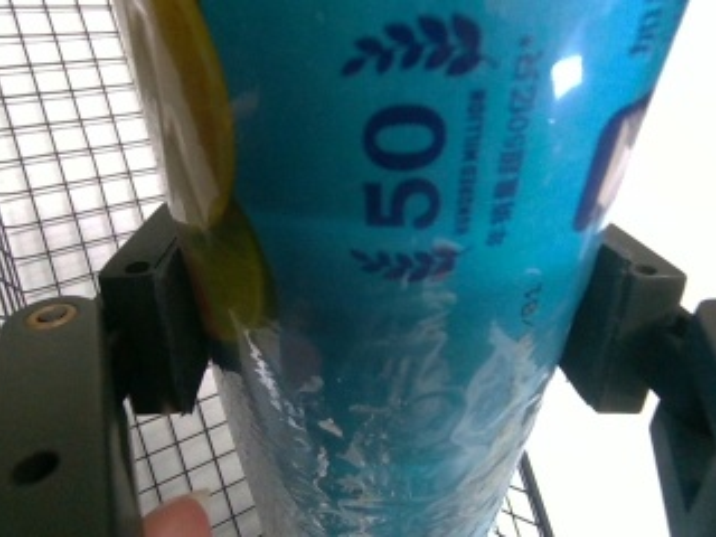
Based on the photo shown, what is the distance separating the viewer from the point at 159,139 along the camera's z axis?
0.065 m

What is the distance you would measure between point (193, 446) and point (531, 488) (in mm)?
187

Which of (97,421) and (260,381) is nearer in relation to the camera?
(97,421)

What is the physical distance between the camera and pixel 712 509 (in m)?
0.063

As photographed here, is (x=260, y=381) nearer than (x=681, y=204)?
Yes

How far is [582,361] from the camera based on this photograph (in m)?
0.092

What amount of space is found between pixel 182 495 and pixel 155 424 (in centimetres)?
3.0

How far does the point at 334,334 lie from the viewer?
68 millimetres

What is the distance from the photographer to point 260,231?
0.062 m

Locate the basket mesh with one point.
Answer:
(27, 168)

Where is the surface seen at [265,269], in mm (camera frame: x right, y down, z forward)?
(-13, 0, 65)

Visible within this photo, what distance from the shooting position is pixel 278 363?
7.4cm

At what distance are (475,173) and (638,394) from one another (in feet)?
0.194

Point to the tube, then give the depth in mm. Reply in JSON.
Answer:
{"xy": [408, 224], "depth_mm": 59}

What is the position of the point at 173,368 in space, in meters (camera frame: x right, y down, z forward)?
(-0.031, 0.017, 0.080)

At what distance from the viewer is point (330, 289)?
0.064 metres

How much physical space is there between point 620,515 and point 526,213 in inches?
12.71

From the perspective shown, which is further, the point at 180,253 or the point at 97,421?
the point at 180,253

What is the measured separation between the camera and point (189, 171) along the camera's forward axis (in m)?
0.063
